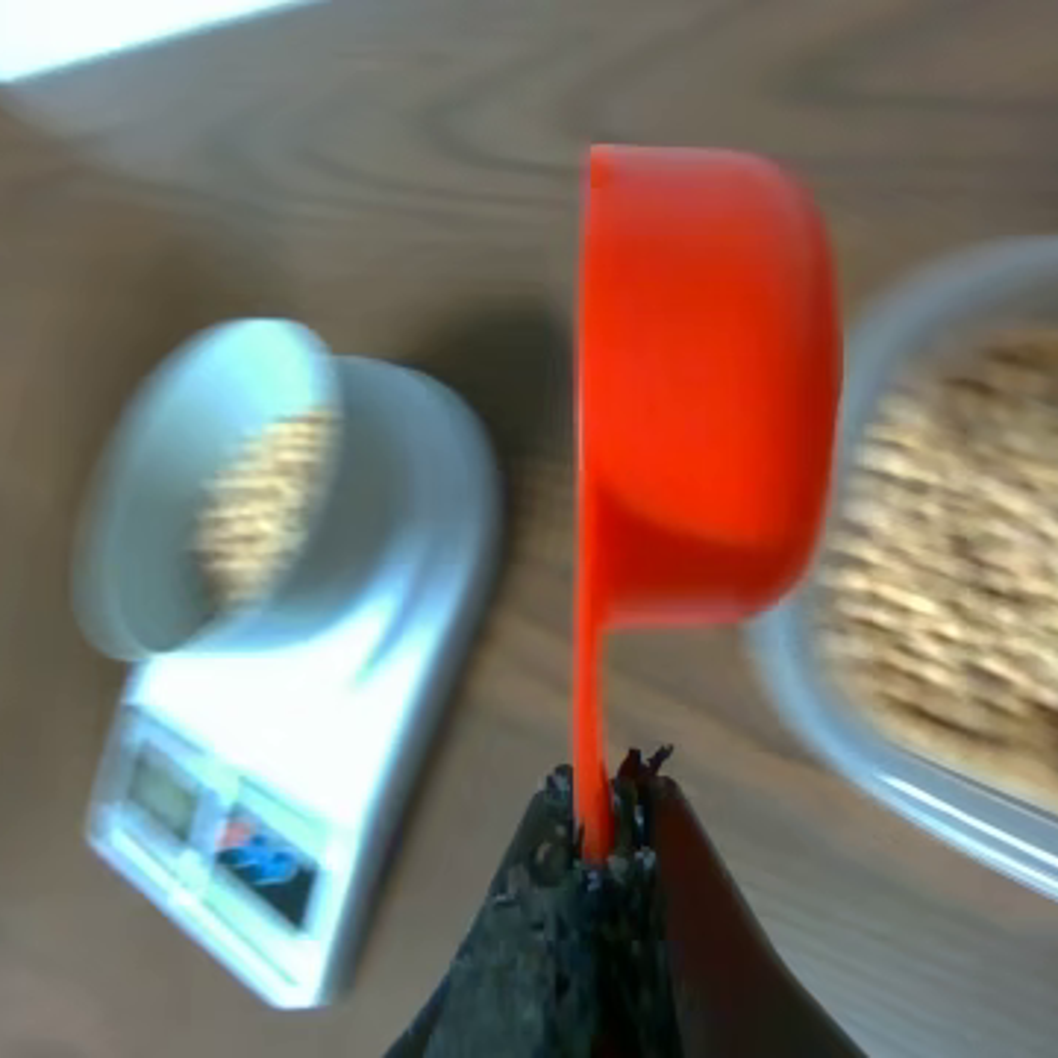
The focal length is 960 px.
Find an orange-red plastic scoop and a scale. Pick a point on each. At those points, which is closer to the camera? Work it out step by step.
Orange-red plastic scoop: at (686, 501), depth ≈ 9.7 cm
Scale: at (274, 724), depth ≈ 34.8 cm
Depths: 9.7 < 34.8
Closer to the camera: orange-red plastic scoop
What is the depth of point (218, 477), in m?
0.369
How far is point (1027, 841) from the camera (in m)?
0.161
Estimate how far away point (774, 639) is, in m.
0.198
